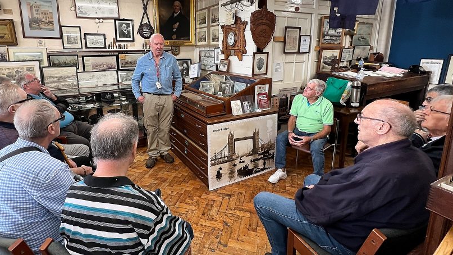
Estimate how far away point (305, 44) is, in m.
3.98
